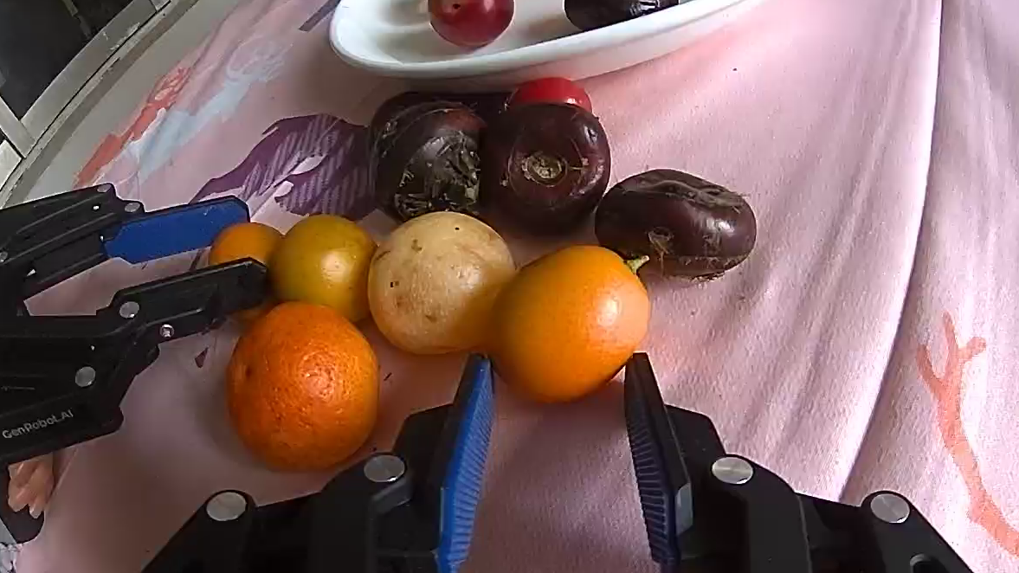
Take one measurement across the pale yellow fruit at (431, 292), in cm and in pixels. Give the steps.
Actual size: about 4.0 cm
Opposite edges: (407, 350), (465, 215)
Apparent size = sqrt((465 - 407)^2 + (350 - 215)^2) = 147 px
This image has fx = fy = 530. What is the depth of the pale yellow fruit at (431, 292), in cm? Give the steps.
Distance = focal length * actual size / apparent size = 530 * 4.0 / 147 = 14.4 cm
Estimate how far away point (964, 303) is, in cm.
11.1
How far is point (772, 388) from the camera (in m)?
0.12
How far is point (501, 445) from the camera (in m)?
0.13
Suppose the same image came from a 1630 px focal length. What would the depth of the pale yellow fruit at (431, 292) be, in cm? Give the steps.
Distance = focal length * actual size / apparent size = 1630 * 4.0 / 147 = 44.4 cm
